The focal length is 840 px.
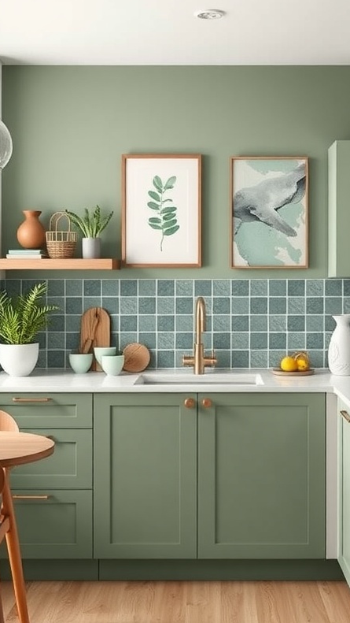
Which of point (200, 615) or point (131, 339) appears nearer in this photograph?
point (200, 615)

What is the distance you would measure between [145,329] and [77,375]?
1.46 feet

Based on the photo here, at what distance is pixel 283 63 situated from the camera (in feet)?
14.2

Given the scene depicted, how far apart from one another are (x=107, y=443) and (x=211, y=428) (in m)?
0.48

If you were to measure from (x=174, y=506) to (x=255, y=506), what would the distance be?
0.37m

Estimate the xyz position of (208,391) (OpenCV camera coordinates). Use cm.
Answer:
(15, 36, 384)

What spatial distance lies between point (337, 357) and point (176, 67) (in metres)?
1.72

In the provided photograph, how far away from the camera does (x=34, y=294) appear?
4253 millimetres

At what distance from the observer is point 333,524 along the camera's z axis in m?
3.85

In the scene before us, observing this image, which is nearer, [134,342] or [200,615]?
[200,615]

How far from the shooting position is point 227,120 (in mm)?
4395

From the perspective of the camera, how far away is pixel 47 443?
291 cm

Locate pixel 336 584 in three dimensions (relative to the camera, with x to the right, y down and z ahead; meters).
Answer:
(0.75, 1.26, 3.91)

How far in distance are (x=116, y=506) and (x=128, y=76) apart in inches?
86.1

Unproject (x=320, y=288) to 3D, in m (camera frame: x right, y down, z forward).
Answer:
(0.77, -0.12, 4.43)

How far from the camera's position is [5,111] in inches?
174

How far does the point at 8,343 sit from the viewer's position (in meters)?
4.32

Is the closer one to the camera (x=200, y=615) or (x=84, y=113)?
(x=200, y=615)

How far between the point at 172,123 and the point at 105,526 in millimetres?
2057

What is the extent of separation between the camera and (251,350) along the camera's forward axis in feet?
14.6

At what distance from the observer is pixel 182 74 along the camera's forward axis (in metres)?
4.39
